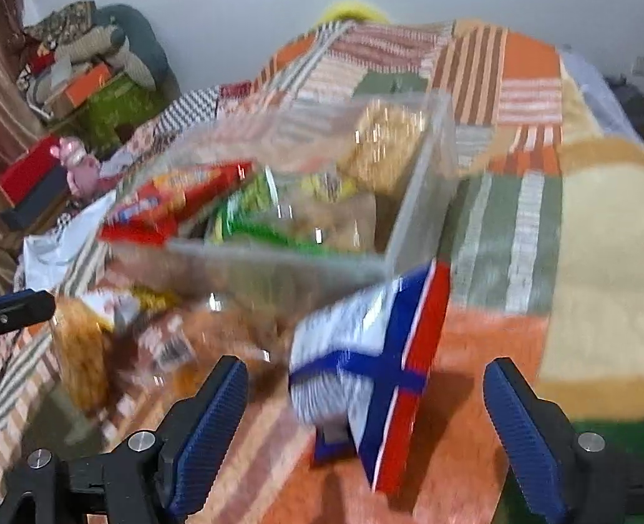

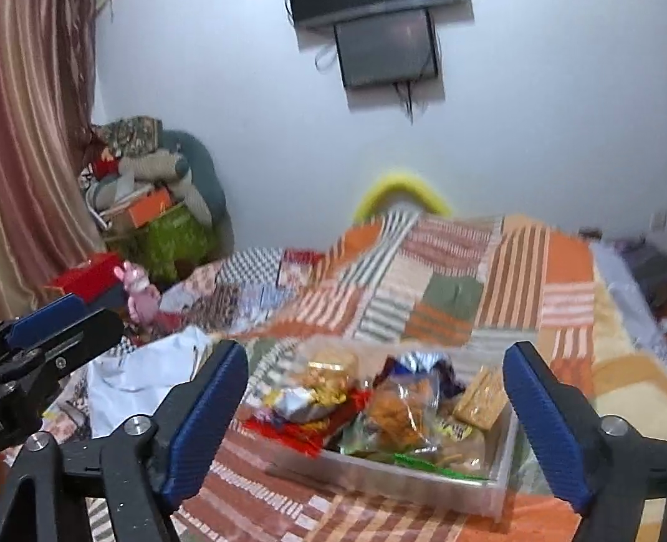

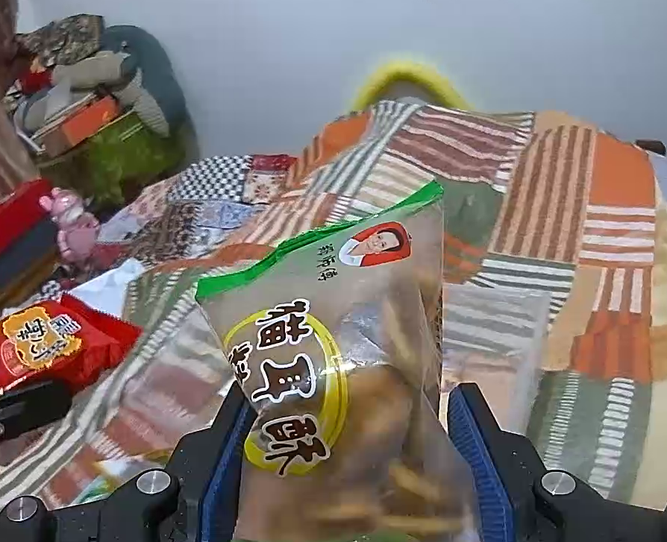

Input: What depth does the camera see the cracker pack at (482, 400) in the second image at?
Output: 31.3 centimetres.
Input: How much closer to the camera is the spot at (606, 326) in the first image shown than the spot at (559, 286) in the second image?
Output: 46.9 centimetres.
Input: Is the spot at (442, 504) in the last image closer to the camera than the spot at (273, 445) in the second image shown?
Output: Yes.
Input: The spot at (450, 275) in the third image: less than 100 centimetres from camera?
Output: Yes.
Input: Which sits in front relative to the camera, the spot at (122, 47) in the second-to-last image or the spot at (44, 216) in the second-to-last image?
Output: The spot at (44, 216) in the second-to-last image.
